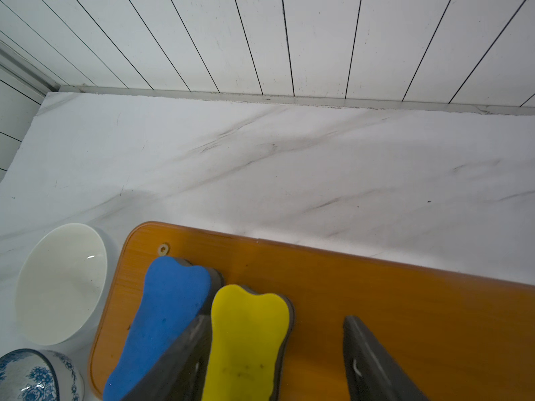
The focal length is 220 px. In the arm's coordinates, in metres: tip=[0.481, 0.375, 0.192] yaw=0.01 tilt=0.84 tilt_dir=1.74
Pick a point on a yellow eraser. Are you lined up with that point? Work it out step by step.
Yellow eraser: pixel (248, 347)
Spot straight below the gripper: (280, 326)
Offset right in the image ≈ -0.014 m
Offset up in the image ≈ -0.008 m
Image right, in the arm's axes = (cos(yaw), sin(yaw)) = (cos(0.01), sin(0.01)) = (1.000, 0.010)
Image up, in the arm's axes = (-sin(yaw), cos(yaw)) = (-0.010, 1.000)
Move = offset right × image right + offset up × image up = -0.014 × (1.000, 0.010) + (-0.008) × (-0.010, 1.000) = (-0.014, -0.008) m
Goal = tip + move = (0.481, 0.375) + (-0.014, -0.008) = (0.467, 0.367) m
Distance to move = √((-0.014)² + (-0.008)²) = 0.016 m
Lined up (within 0.02 m)? 0.016 < 0.02, so yes
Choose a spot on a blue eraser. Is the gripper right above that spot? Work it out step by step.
Blue eraser: pixel (165, 313)
Spot straight below the gripper: (280, 326)
Offset right in the image ≈ -0.059 m
Offset up in the image ≈ 0.004 m
Image right, in the arm's axes = (cos(yaw), sin(yaw)) = (cos(0.01), sin(0.01)) = (1.000, 0.010)
Image up, in the arm's axes = (-sin(yaw), cos(yaw)) = (-0.010, 1.000)
Move = offset right × image right + offset up × image up = -0.059 × (1.000, 0.010) + 0.004 × (-0.010, 1.000) = (-0.059, 0.003) m
Goal = tip + move = (0.481, 0.375) + (-0.059, 0.003) = (0.422, 0.378) m
Distance to move = √((-0.059)² + 0.003²) = 0.059 m
Lined up (within 0.02 m)? 0.059 ≥ 0.02, so no
